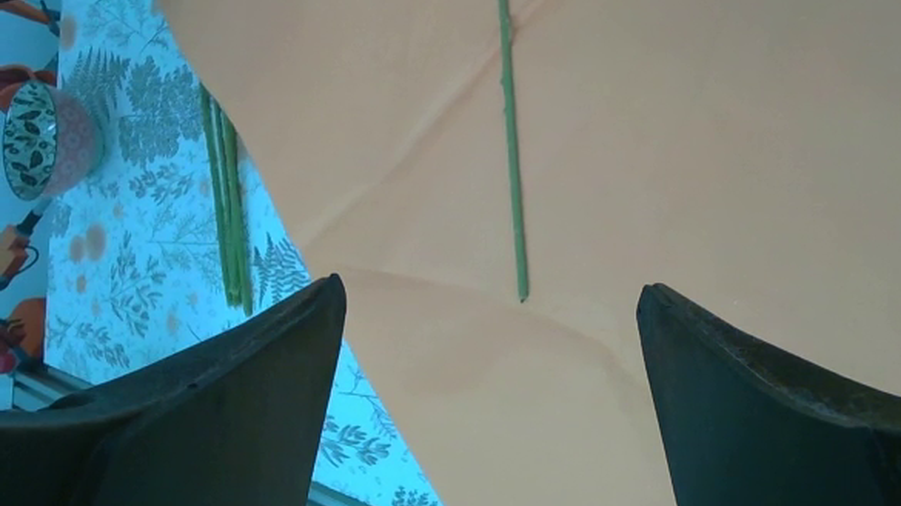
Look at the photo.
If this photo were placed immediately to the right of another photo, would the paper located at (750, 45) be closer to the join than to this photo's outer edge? No.
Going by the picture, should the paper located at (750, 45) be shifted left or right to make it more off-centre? Right.
